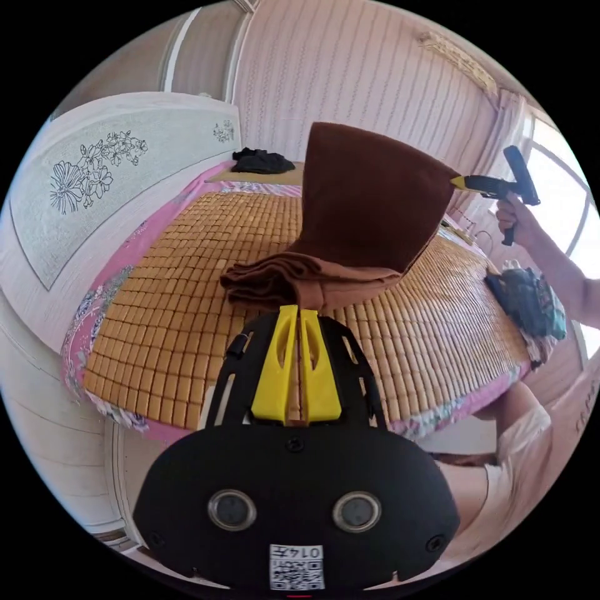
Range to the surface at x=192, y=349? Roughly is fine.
approximately 24 cm

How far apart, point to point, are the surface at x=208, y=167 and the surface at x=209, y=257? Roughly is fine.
approximately 91 cm

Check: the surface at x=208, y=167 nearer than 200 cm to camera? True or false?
true

